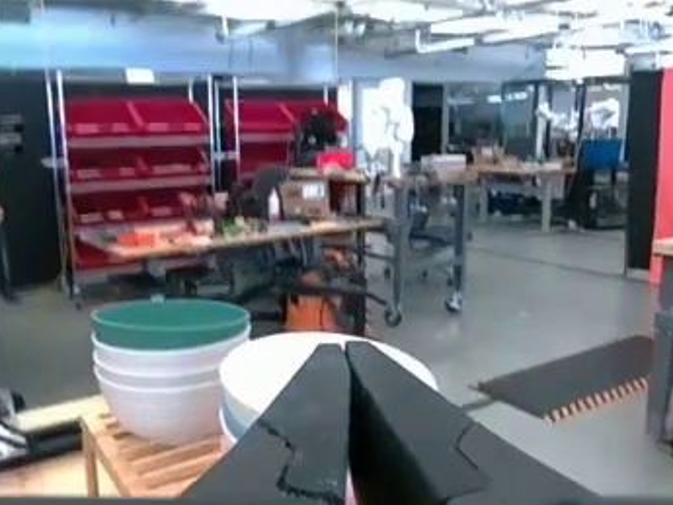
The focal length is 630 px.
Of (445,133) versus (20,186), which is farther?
(445,133)

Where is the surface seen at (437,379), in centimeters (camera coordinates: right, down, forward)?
(51.0, 65.0, 328.5)

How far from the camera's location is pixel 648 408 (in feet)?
9.077

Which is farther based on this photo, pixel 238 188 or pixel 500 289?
pixel 500 289

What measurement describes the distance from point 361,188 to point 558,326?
1513 millimetres

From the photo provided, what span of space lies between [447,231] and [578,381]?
1.928 metres

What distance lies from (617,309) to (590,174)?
245.4 centimetres

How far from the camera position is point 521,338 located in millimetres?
3857

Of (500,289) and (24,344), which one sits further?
(500,289)

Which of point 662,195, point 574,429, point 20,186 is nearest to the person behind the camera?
point 574,429

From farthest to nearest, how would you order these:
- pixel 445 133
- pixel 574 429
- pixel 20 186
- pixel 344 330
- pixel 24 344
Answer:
pixel 445 133 > pixel 20 186 > pixel 24 344 > pixel 344 330 > pixel 574 429

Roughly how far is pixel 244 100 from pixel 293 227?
1.838 meters

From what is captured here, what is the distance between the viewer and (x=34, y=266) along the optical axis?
4.502 meters

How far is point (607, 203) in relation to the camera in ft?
21.625

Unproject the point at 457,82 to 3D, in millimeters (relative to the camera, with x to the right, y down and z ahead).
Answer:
(1126, -1605, 6109)

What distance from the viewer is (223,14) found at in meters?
5.166

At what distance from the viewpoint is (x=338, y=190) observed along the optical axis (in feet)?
13.960

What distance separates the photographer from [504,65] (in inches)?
248.14

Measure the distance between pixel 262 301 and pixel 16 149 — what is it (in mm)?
3243

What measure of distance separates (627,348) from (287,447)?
4.036 meters

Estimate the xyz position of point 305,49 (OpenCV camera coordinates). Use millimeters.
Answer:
(-292, -1815, 5660)

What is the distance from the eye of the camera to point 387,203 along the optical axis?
424.1cm

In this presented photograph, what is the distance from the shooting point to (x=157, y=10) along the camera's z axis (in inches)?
195.76
